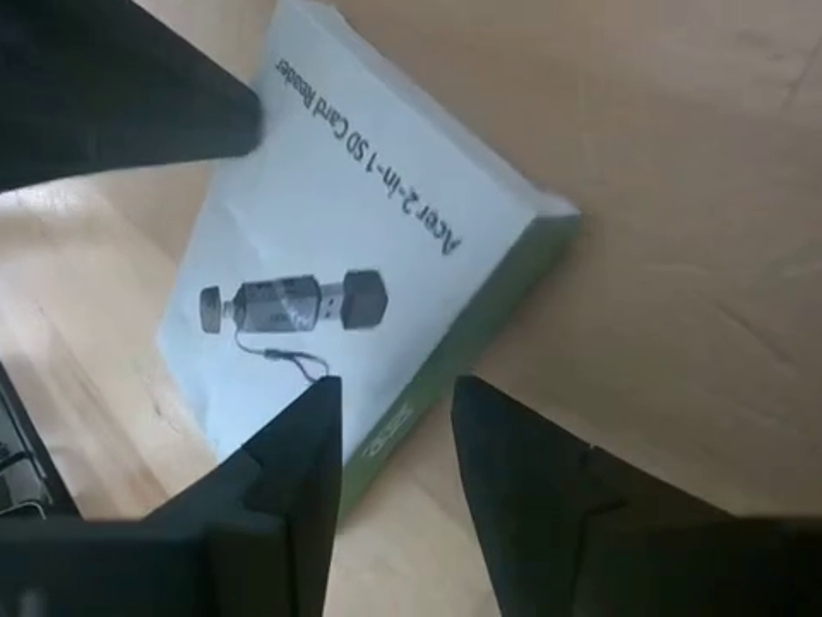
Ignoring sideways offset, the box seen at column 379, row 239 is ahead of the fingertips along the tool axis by 1.7 centimetres.
